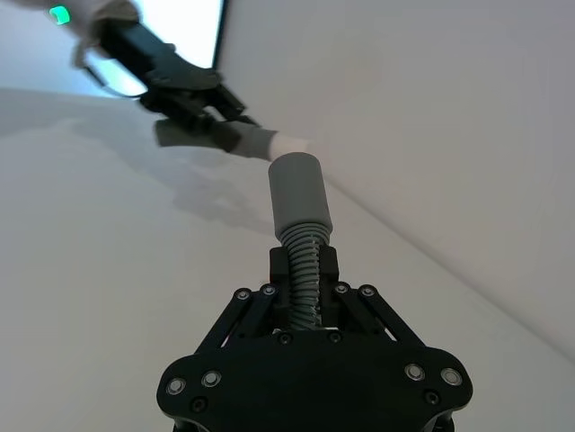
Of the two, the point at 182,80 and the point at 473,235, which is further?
the point at 473,235

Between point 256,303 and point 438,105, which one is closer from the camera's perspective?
point 256,303

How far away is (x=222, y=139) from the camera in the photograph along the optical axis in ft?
0.922

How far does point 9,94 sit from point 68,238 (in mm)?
450

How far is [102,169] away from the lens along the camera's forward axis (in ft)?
1.652

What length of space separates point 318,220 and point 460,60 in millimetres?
395

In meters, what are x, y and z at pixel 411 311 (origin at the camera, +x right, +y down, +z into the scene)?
(0.131, 0.103, 0.377)

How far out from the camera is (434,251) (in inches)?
19.44

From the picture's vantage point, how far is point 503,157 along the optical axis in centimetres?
41.9

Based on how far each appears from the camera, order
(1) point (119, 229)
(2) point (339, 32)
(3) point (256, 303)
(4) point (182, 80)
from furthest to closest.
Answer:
(2) point (339, 32)
(1) point (119, 229)
(4) point (182, 80)
(3) point (256, 303)

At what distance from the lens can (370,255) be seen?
451mm

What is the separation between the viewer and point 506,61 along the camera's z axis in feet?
1.344

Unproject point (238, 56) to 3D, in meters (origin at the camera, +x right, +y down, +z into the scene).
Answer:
(-0.119, -0.375, 0.826)

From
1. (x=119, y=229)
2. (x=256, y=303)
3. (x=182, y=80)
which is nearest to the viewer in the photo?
(x=256, y=303)

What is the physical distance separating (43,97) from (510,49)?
76.4cm

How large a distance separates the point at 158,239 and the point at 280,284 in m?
0.289

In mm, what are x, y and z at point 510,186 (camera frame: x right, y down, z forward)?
(263, -35, 416)

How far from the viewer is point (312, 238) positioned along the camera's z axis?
168 millimetres

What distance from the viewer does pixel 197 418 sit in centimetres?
9.3

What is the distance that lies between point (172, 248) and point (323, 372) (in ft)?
1.057

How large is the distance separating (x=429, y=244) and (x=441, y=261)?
0.032 meters

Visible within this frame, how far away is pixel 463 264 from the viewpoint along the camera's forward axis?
466 millimetres

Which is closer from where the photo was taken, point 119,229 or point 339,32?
point 119,229
